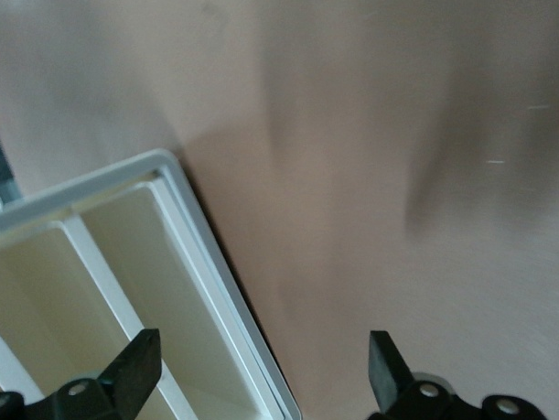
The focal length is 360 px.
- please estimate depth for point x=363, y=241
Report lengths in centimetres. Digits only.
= 20.8
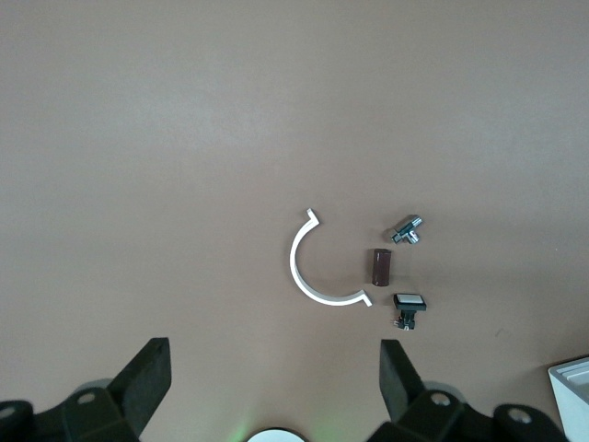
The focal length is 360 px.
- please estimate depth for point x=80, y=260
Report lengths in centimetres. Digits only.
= 66.7
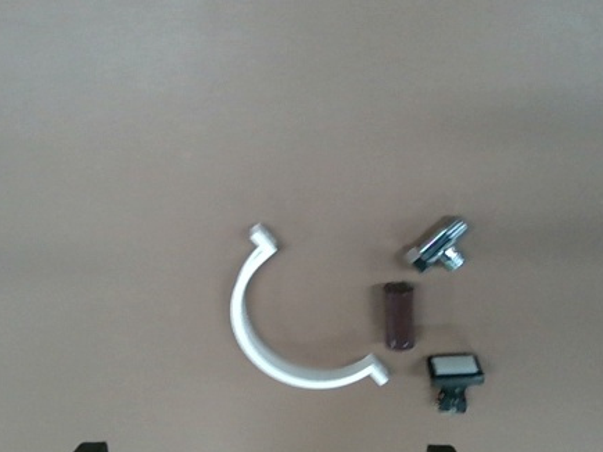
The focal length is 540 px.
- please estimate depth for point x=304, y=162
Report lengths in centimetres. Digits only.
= 49.1
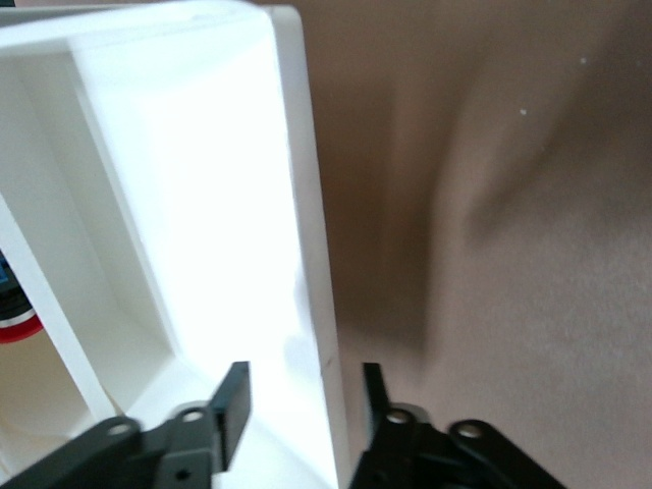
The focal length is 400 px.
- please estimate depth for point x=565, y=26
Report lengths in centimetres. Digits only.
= 14.0
